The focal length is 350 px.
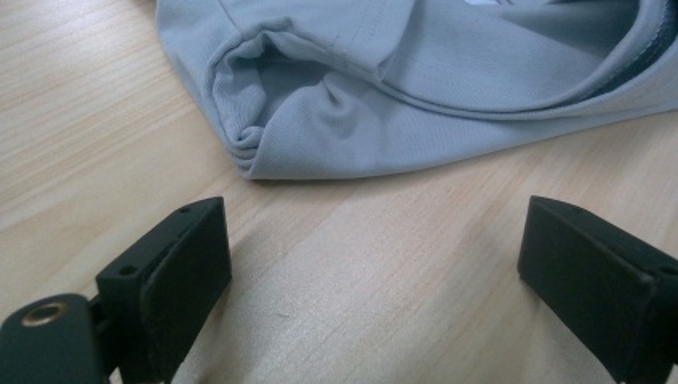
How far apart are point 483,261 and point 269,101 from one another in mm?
83

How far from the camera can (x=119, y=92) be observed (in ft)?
0.478

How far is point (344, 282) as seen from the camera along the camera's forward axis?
9.8 centimetres

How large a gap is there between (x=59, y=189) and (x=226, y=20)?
8.2cm

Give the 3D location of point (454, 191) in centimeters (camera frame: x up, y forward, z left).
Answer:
(0.0, 11.7, -4.0)

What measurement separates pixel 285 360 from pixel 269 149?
0.059 m

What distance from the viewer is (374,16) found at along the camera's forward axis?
0.393ft

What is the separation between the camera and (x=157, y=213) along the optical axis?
11.1 centimetres

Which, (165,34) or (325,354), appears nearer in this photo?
(325,354)

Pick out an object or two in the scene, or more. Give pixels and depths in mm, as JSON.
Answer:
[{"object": "T-shirt", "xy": [414, 88], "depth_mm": 127}]

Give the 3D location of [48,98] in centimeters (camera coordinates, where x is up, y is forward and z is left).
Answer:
(3.9, 14.3, 12.1)

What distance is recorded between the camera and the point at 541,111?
0.118m

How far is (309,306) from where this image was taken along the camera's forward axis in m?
0.094

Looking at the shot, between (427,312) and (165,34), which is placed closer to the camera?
(427,312)

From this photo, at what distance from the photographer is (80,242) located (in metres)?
0.105

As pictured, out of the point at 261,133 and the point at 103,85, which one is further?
the point at 103,85

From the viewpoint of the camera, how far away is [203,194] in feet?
0.379

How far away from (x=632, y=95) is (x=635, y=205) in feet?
0.119
